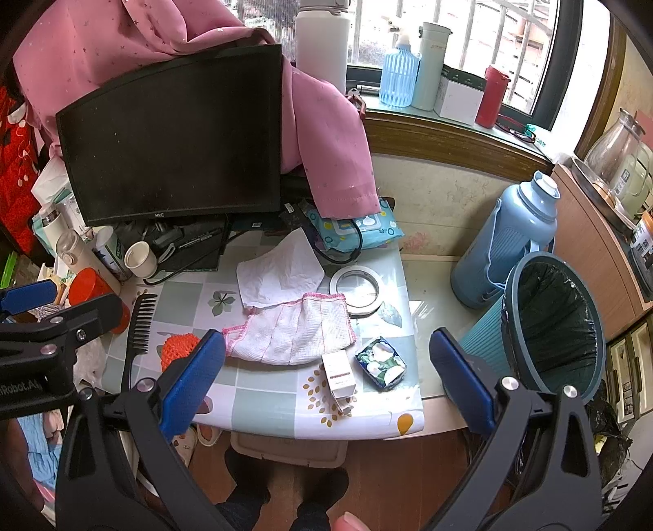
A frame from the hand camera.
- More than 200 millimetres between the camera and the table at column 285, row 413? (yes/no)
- yes
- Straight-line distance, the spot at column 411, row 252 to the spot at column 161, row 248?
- 679 millimetres
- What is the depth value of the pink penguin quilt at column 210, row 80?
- no pink penguin quilt visible
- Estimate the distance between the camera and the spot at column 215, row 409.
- 321 millimetres
